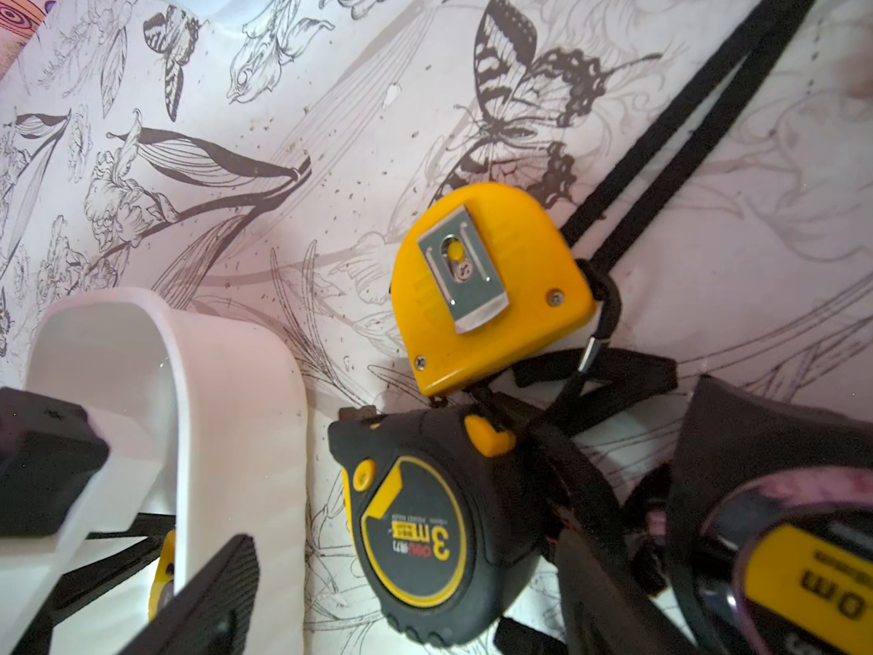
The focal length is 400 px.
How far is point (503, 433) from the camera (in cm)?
11.7
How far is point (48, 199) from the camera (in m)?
0.40
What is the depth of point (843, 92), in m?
0.10
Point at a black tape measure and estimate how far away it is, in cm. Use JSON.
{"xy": [442, 506], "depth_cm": 11.2}
